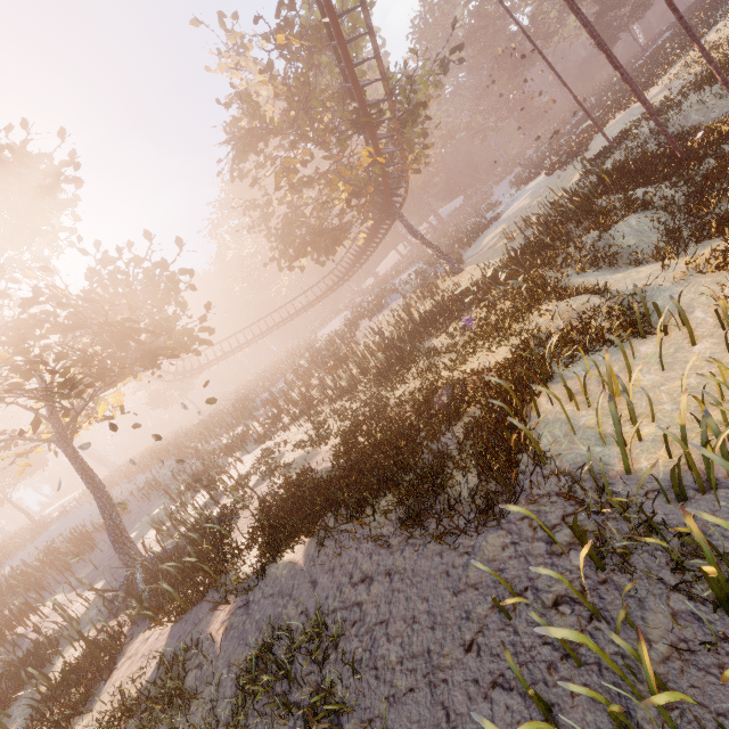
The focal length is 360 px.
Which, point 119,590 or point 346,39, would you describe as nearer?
point 119,590

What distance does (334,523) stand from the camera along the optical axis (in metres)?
8.33

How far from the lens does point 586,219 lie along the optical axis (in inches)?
586

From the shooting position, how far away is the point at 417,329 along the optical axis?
17.6 m

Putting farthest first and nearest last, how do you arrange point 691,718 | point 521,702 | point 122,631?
1. point 122,631
2. point 521,702
3. point 691,718

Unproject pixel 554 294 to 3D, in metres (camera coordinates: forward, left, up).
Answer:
(11.79, -6.13, 2.27)

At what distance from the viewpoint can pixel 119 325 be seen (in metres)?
10.4

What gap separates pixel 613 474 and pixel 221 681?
7373 millimetres

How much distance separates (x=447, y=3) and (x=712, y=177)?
84356 mm

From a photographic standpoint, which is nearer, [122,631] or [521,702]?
[521,702]

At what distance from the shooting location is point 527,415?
24.7ft

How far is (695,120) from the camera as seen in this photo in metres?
16.8

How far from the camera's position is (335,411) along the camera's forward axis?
16.2 m

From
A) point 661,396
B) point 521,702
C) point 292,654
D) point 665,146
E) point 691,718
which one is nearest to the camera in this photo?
point 691,718

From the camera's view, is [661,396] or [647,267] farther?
[647,267]

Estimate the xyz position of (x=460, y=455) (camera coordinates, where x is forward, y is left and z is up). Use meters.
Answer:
(7.27, -1.92, -1.81)

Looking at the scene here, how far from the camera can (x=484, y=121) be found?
79062mm

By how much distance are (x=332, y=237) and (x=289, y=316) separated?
1776cm

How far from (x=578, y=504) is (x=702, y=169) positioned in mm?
15211

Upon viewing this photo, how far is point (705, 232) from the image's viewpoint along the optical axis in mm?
10641

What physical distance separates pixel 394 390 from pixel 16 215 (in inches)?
566

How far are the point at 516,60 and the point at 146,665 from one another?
247 ft

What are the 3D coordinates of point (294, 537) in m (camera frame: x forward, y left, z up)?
(9.09, 1.75, -4.31)
